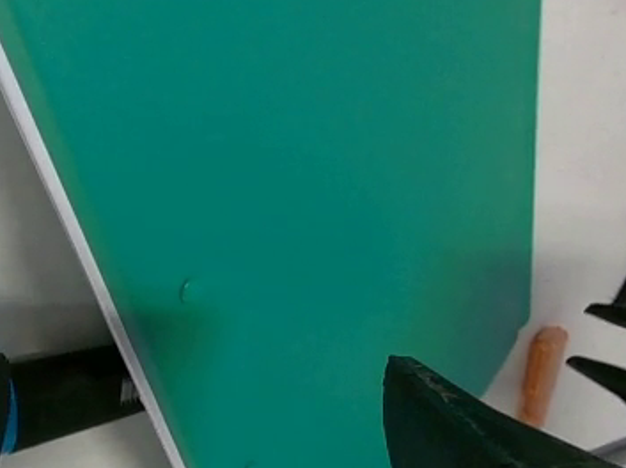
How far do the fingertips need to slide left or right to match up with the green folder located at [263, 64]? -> right: 1.8 cm
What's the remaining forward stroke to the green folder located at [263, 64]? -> about 9.1 cm
